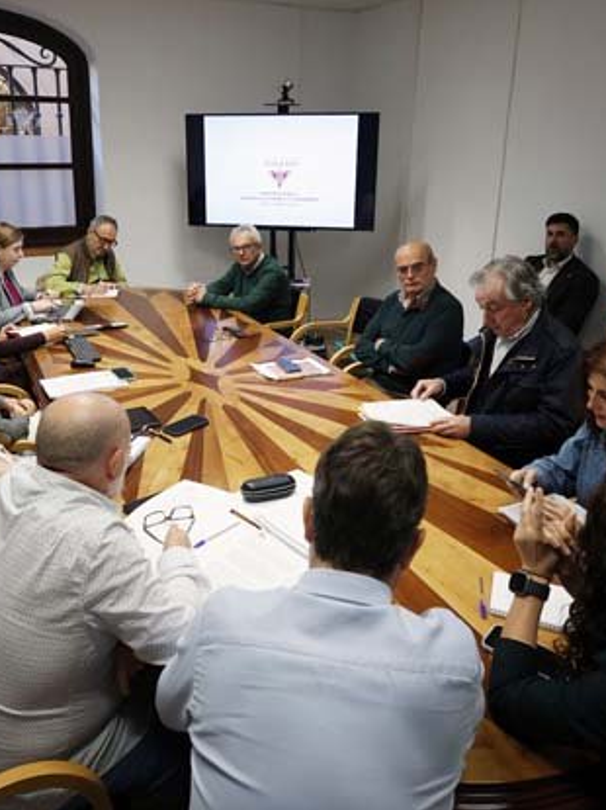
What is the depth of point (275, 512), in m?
1.659
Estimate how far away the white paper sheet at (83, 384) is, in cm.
266.7
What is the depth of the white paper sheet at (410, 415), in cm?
237.1
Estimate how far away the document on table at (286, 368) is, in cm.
289.8
